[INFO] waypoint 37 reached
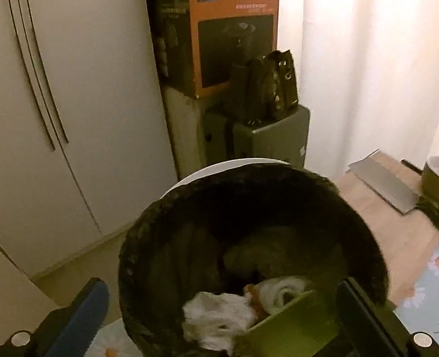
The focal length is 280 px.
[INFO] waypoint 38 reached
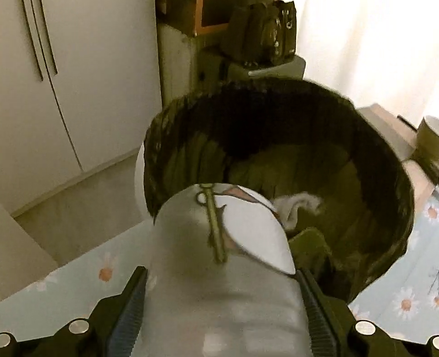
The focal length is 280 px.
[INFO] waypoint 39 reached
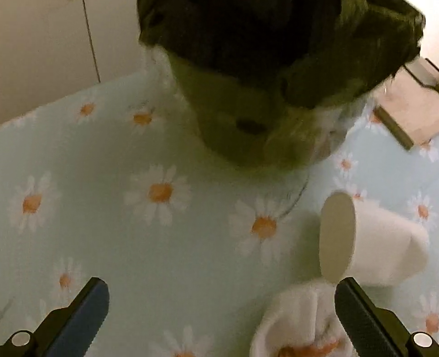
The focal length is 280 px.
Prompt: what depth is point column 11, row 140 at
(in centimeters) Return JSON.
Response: {"value_cm": 27.1}

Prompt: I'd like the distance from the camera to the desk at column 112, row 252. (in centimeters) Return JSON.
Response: {"value_cm": 21.4}

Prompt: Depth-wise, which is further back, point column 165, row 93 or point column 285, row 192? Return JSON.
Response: {"value": "point column 165, row 93"}

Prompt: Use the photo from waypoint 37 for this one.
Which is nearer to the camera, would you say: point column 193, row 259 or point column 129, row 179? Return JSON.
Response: {"value": "point column 193, row 259"}

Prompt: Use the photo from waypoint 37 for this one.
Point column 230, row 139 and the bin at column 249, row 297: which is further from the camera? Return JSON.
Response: {"value": "point column 230, row 139"}

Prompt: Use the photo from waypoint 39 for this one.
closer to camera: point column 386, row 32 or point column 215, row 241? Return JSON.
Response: {"value": "point column 386, row 32"}

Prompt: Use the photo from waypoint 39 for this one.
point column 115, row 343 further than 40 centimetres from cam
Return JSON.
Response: {"value": false}

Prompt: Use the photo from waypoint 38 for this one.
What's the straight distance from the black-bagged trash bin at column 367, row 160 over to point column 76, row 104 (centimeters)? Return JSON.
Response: {"value_cm": 116.7}

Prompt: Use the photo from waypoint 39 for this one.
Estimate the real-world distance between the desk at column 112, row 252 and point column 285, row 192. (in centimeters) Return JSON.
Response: {"value_cm": 16.7}

